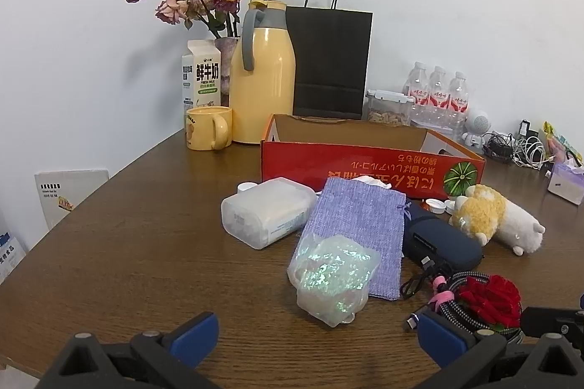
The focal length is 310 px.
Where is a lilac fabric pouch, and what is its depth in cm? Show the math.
Pixel: (366, 213)
Endpoints: (307, 223), (401, 247)
Apparent size = sqrt((401 - 307)^2 + (247 - 223)^2) = 97 px
Physical size ≈ 9.7 cm
Depth = focal length * physical size / apparent size = 310 * 9.7 / 97 = 31.0 cm
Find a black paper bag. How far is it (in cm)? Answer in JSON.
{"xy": [331, 39], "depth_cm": 64.1}
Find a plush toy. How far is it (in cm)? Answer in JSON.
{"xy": [484, 213], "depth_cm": 31.9}
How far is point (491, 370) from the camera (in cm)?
7.9
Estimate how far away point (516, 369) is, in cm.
8.0
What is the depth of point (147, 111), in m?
0.81
